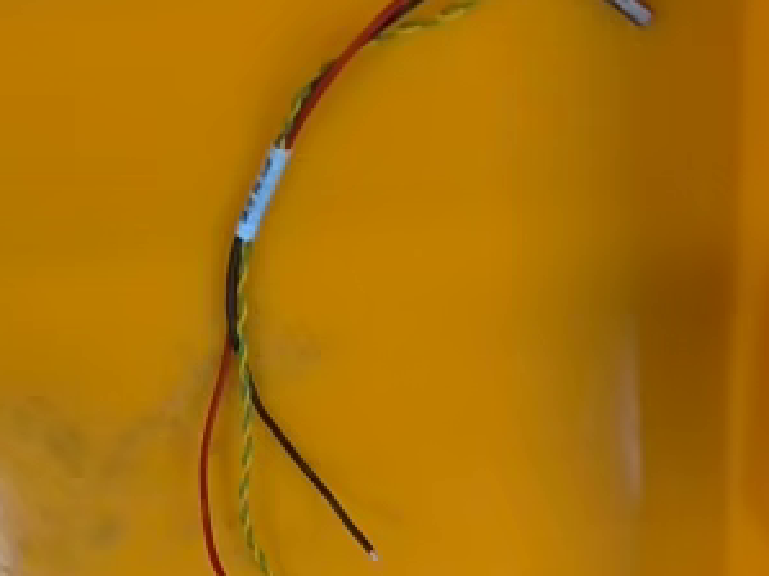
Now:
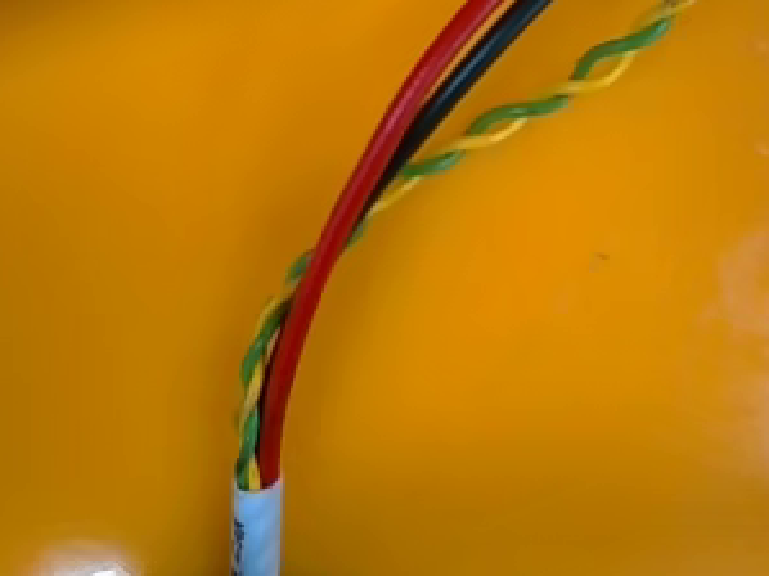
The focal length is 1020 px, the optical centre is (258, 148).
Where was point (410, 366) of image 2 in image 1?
[359, 119]
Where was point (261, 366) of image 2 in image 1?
[303, 106]
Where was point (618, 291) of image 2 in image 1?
[444, 103]
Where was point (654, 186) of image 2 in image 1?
[465, 64]
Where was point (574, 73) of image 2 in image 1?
[443, 14]
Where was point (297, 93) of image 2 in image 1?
[339, 2]
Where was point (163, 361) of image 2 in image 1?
[263, 98]
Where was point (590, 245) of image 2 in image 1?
[437, 83]
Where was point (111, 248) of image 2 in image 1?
[254, 48]
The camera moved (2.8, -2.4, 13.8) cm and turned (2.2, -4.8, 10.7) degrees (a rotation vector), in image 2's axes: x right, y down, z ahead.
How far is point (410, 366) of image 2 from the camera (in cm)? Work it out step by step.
In image 1: (359, 119)
Lens distortion: small
With the camera's turn undone = (359, 119) rotated by (-2.2, 4.8, -10.7) degrees = (442, 131)
Shift in y = 131 - 366 = -235 px
Pixels from centre = 131 - 148 = -17 px
Depth = (focal length * move down - pixels from centre * move ahead) / shift = (1020 * (-2.4) - (-17) * 13.8) / (-235) = (-2448 - (-234.6)) / (-235) = -2213.4 / (-235) = 9.4 cm
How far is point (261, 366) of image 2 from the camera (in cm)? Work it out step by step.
In image 1: (303, 106)
Lens distortion: small
With the camera's turn undone = (303, 106) rotated by (-2.2, 4.8, -10.7) degrees = (384, 129)
Shift in y = 129 - 366 = -237 px
Pixels from centre = 129 - 148 = -19 px
Depth = (focal length * move down - pixels from centre * move ahead) / shift = (1020 * (-2.4) - (-19) * 13.8) / (-237) = (-2448 - (-262.2)) / (-237) = -2185.8 / (-237) = 9.2 cm
